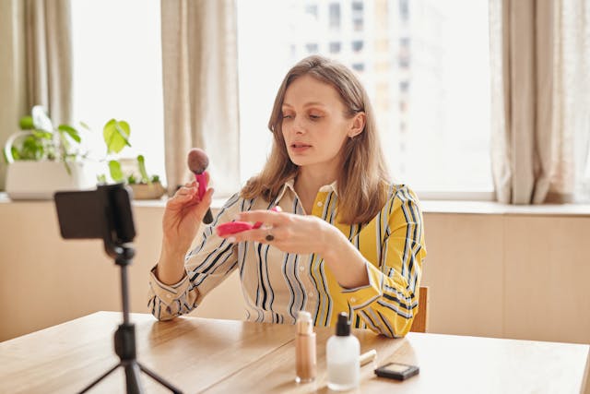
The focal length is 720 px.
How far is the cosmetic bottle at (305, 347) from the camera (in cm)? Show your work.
Opposite edges: (306, 311), (305, 382)
Real span ≈ 12.1 cm
Apparent span = √((306 - 305)² + (382 - 311)²) = 71 px
Distance from the camera = focal length × real span / apparent span = 720 × 12.1 / 71 = 122.7 cm
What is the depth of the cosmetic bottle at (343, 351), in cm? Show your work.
Opposite edges: (343, 312), (343, 391)
Real span ≈ 12.8 cm
Apparent span = 391 - 312 = 79 px
Distance from the camera = focal length × real span / apparent span = 720 × 12.8 / 79 = 116.7 cm
